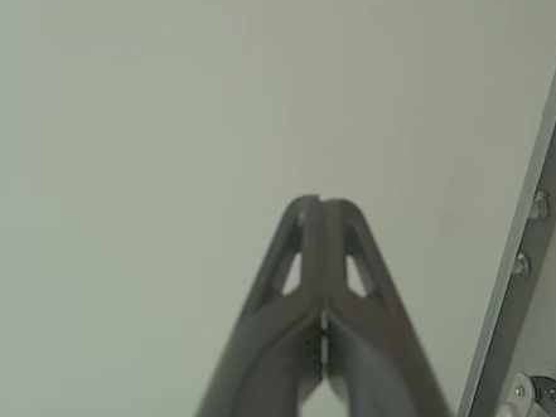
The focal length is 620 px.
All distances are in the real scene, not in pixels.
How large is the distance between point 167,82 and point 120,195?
157 mm

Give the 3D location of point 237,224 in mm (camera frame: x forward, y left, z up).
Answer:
(797, 51, -20)

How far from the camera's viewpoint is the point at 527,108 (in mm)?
744

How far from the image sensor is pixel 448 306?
893 mm

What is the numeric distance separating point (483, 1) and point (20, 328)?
2.338 ft

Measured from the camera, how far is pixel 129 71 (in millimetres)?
689

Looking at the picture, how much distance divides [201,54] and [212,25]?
3.4 centimetres

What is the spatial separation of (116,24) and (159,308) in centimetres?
38.1

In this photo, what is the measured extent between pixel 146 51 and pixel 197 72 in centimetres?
5.9

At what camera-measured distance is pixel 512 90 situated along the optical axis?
2.399ft

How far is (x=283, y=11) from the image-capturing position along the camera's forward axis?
0.669m

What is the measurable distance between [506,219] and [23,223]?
62.5cm

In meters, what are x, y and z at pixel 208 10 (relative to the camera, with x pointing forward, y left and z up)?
(0.664, 0.074, 0.213)

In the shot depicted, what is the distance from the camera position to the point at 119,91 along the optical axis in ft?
2.290

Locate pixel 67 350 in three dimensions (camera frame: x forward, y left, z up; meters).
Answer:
(0.861, 0.291, -0.197)

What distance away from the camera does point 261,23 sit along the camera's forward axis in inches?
26.50

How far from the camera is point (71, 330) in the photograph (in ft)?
2.773

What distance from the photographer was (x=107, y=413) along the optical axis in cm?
92.8
